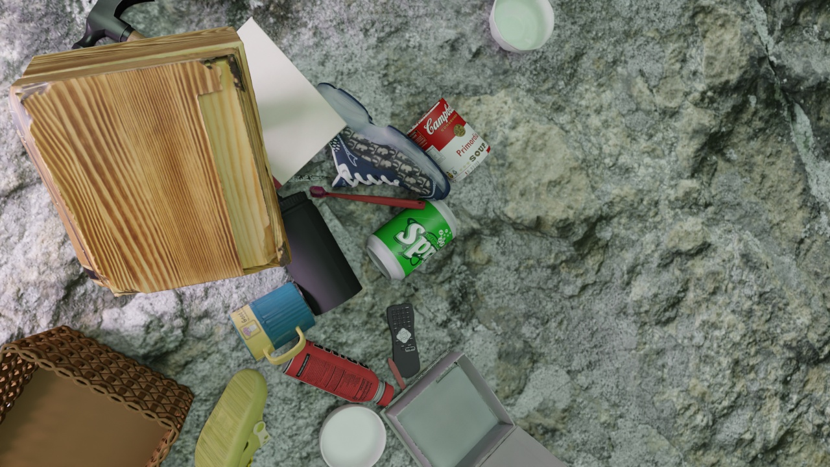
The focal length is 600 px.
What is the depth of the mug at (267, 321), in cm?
89.9
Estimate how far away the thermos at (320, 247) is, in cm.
92.4
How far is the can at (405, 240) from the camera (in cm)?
96.8
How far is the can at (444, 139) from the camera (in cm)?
99.3
